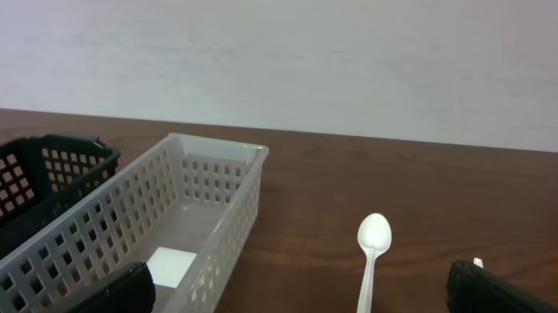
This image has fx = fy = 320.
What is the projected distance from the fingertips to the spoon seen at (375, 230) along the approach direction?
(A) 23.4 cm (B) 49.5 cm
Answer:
A
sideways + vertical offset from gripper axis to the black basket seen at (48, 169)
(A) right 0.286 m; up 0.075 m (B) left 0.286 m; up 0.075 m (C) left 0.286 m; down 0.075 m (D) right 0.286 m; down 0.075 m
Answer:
C
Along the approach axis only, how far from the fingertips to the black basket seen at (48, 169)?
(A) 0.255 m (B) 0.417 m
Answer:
A
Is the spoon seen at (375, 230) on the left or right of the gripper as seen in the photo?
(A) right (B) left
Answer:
A
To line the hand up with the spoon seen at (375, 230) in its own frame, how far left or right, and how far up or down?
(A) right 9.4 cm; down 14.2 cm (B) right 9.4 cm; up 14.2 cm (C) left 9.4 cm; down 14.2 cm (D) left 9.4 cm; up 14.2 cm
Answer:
A
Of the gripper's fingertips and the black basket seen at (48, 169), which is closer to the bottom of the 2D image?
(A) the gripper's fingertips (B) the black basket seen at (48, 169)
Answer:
A
